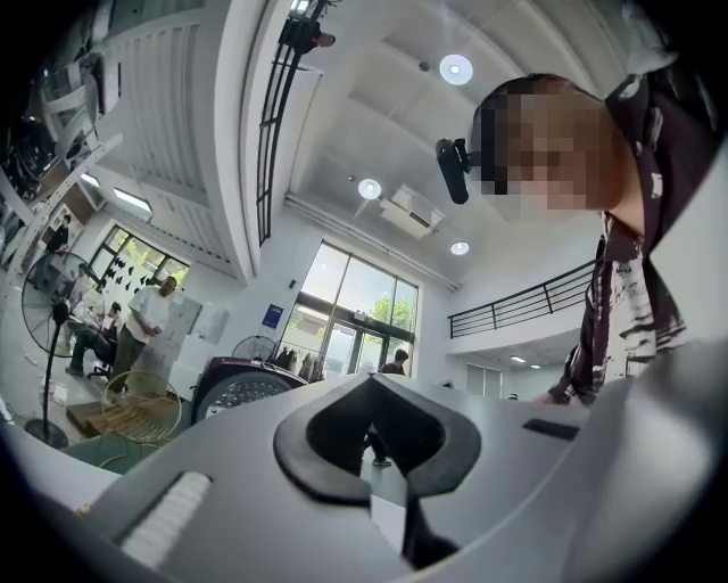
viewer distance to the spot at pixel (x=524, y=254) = 12.5 feet.
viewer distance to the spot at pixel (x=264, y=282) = 11.1 feet.
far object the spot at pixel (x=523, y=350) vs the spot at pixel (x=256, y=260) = The spot at pixel (x=523, y=350).
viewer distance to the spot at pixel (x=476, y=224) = 15.3 feet.
